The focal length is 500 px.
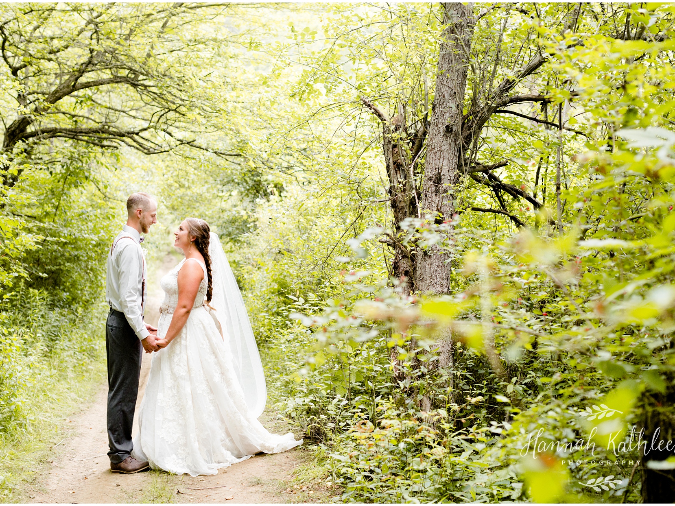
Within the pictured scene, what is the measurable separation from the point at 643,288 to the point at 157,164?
1187 centimetres

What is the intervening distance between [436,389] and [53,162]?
8740 millimetres

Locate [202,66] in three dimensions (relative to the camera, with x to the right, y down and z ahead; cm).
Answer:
(-244, -336, 902)

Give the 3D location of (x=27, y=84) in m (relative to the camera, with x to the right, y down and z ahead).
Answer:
(-5.52, -3.00, 8.80)

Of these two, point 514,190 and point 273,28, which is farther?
point 273,28

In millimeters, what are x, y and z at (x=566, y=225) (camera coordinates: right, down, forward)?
(1296, -158, 2893)

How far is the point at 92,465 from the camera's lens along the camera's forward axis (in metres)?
4.77

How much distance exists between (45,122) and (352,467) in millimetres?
8857

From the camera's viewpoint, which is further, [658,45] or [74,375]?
[74,375]

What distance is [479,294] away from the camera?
7.71 feet

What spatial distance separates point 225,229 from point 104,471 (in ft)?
40.8

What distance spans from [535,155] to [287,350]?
3.86 meters

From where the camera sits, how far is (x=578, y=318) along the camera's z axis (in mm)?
2092

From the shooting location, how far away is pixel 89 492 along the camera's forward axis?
4.02 metres

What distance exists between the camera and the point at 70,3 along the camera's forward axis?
25.4 feet

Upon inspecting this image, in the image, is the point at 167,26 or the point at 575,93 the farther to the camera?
the point at 167,26

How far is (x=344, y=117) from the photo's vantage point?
5.85 meters

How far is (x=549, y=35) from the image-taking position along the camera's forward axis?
331cm

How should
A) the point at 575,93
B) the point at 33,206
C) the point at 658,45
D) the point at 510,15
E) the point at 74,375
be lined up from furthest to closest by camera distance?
the point at 33,206 > the point at 74,375 > the point at 510,15 > the point at 575,93 > the point at 658,45

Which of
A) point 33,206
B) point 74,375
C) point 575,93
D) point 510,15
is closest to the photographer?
point 575,93

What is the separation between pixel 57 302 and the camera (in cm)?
1043

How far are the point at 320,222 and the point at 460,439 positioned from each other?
20.1 feet

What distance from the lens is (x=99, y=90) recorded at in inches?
378
